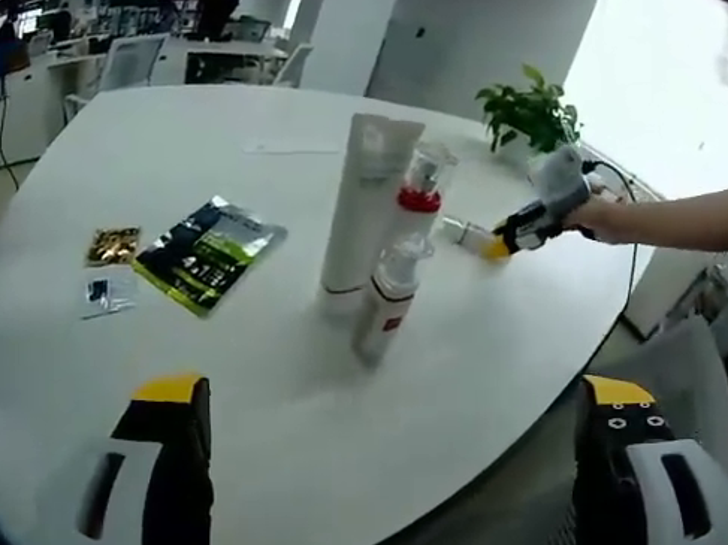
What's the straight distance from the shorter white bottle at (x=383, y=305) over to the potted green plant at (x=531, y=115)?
93.9 cm or so.
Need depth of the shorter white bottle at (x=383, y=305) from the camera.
That's 22.8 cm.
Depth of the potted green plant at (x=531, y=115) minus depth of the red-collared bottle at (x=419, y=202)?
About 57.0 cm further away.
